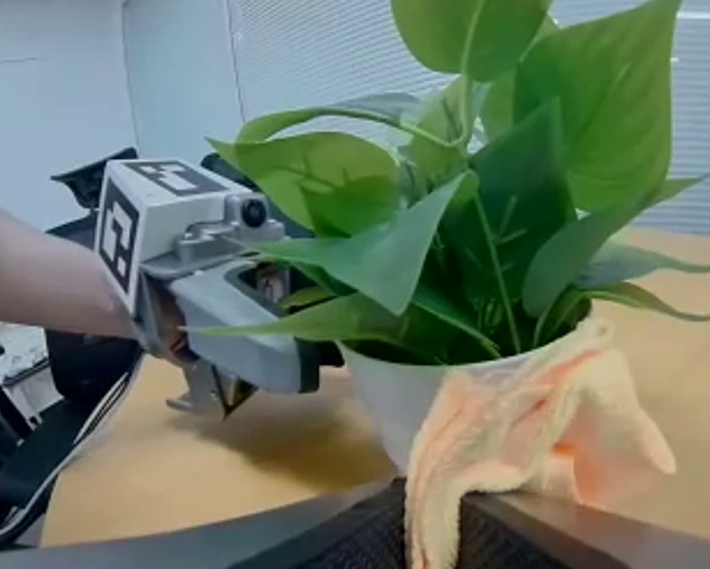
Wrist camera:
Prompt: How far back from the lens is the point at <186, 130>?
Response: Somewhere near 172.8 centimeters.

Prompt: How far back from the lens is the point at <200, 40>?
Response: Somewhere near 149.0 centimeters.

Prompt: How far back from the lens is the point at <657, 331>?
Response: Somewhere near 25.6 centimeters.

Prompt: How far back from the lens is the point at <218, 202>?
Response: Somewhere near 22.7 centimeters.

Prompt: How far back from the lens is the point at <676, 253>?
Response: Somewhere near 42.7 centimeters.

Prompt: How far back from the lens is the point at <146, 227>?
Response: Somewhere near 18.9 centimeters.

